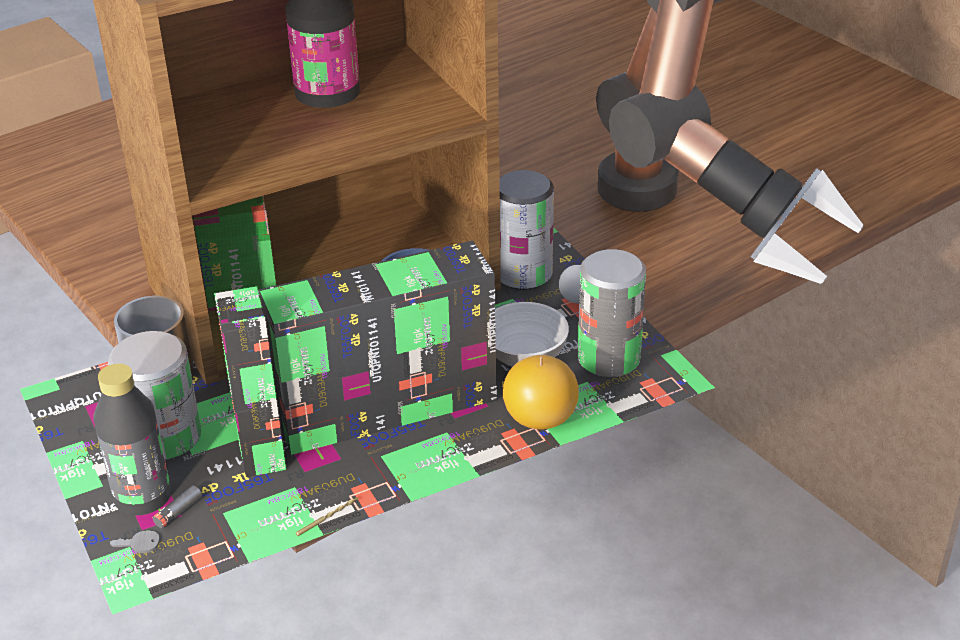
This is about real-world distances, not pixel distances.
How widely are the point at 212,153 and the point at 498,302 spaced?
362mm

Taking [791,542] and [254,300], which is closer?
[254,300]

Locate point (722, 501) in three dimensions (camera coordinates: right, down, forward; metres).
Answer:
(0.426, 0.319, 2.541)

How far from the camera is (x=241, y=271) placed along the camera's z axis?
156.1 cm

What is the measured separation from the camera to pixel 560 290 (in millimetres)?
1594

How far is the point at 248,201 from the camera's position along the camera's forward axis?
1.535 metres

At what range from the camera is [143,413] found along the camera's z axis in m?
1.303

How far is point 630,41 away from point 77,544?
4.158 ft

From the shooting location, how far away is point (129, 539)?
133.1 cm

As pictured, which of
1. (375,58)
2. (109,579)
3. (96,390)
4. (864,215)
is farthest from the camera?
(864,215)

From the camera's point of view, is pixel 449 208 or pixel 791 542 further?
pixel 791 542

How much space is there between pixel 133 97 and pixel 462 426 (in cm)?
45.4

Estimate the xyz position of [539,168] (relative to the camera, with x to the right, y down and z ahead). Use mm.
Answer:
(75, -192, 1830)

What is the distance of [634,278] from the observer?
1.435m

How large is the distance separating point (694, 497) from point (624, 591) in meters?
0.257

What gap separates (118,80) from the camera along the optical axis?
1440 mm

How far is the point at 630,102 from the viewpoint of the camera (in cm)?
152.0

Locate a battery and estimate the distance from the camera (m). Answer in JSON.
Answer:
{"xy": [177, 507], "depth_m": 1.349}
